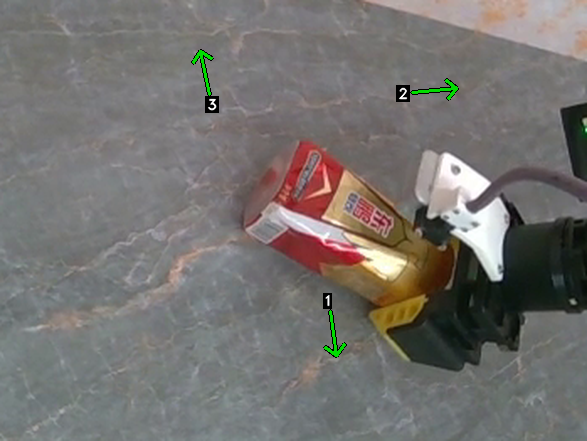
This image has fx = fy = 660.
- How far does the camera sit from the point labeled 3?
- 50.7 centimetres
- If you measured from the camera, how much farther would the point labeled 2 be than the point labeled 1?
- 17.1 centimetres
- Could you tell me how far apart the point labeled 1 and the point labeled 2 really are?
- 30.8 centimetres
